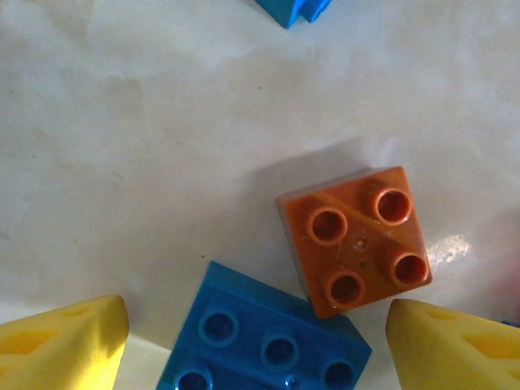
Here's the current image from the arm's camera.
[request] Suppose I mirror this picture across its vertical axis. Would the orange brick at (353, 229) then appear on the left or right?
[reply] Left
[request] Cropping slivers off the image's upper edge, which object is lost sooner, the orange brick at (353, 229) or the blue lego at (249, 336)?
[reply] The orange brick
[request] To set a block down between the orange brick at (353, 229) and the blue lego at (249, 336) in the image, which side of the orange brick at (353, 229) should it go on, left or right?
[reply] Left
